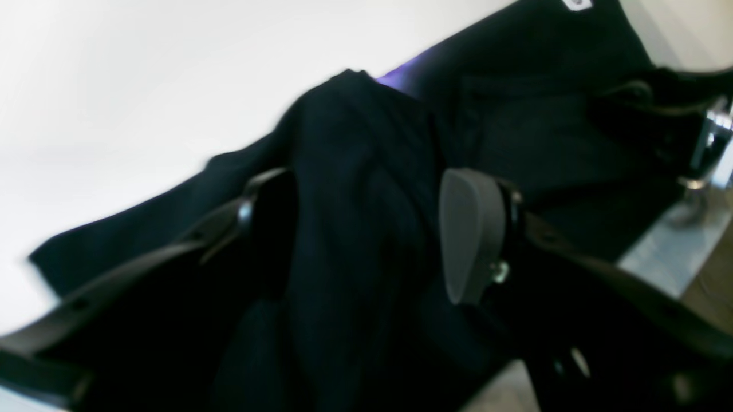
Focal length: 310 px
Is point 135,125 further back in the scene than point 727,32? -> no
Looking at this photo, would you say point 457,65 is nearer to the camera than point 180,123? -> no
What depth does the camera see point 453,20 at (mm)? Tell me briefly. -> I'd estimate 258 mm.
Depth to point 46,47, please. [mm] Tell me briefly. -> Looks like 213 mm.
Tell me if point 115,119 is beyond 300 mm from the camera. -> no
